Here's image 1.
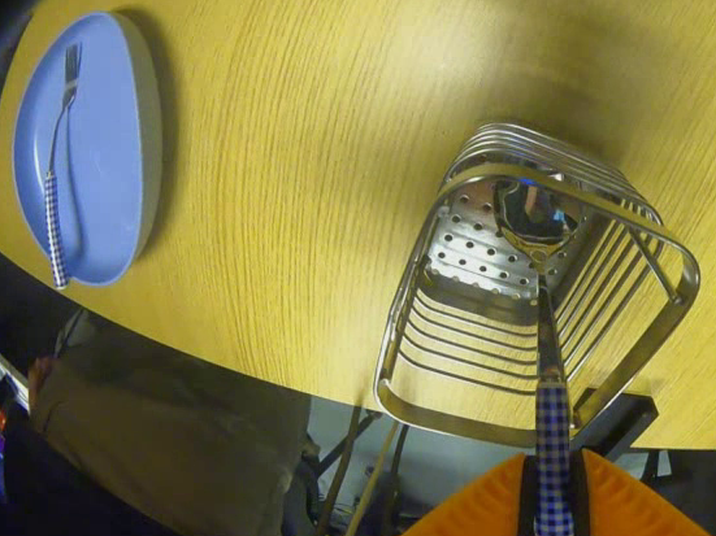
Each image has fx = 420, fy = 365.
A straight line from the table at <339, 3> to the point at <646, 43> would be 14 cm long.
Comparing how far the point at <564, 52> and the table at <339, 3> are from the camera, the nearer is the point at <564, 52>.
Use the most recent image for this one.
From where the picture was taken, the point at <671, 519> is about 6 cm away.
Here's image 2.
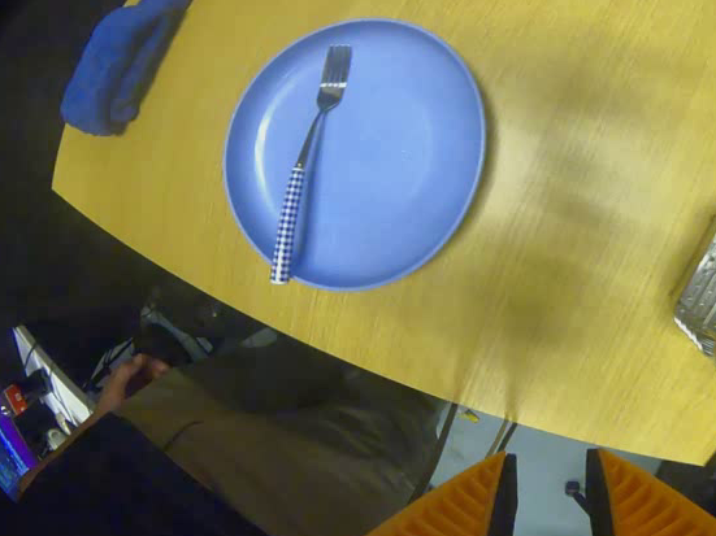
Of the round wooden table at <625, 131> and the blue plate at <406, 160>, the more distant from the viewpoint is the blue plate.
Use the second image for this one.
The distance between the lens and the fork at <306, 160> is 31 cm.
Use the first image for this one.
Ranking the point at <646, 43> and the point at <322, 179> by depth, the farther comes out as the point at <322, 179>.
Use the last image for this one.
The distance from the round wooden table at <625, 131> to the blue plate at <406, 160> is 15 cm.
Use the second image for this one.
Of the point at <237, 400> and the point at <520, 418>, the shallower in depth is the point at <520, 418>.
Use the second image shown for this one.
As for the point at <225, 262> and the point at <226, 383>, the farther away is the point at <226, 383>.
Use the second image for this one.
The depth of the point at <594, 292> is 25 cm.
